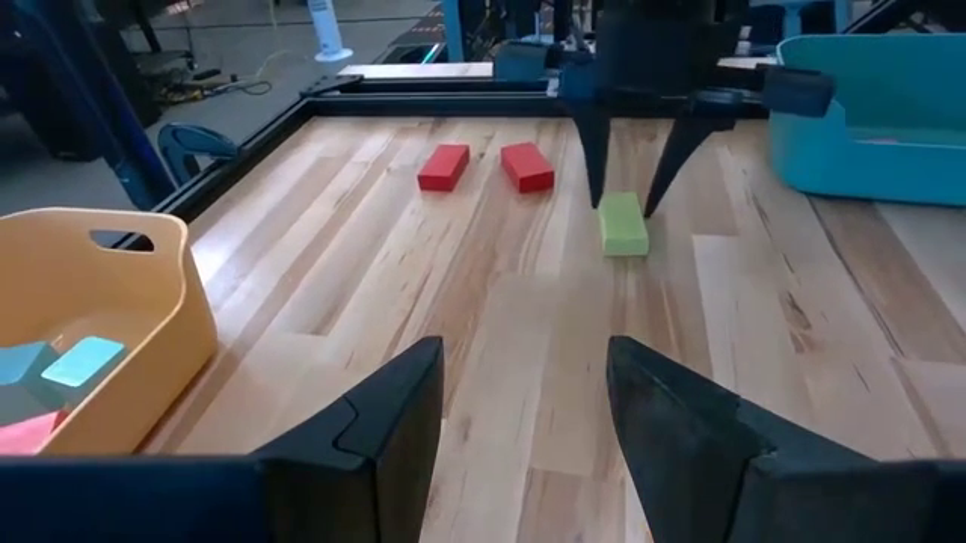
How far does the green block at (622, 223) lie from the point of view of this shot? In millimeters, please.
Close to 341 mm.
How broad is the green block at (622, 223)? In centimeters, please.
I'd say 3.1 cm.
